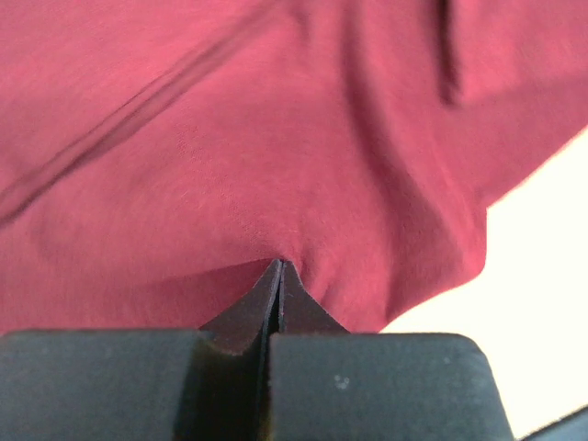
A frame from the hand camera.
Question: From the camera, how far is the surface at (514,127)?
Answer: 17.5 cm.

Question: Relative to the camera, is the surface at (82,230) farther off than the surface at (504,178)?
Answer: No.

Question: I need to know: is the surface at (110,52) nearer the camera than the maroon cloth located at (276,138) is?
Answer: Yes.

Question: depth check: the surface at (413,312) beyond the surface at (15,244)?
Answer: Yes.

Question: How much distance lies between the surface at (82,230) and the maroon cloth located at (276,138), point to point?
Answer: 7.9 cm.

Question: Find the distance between the surface at (504,178) and the surface at (15,244).
Answer: 21.4 cm.

Question: Looking at this photo, what's the depth of the surface at (113,287)?
Answer: 13.5 cm.

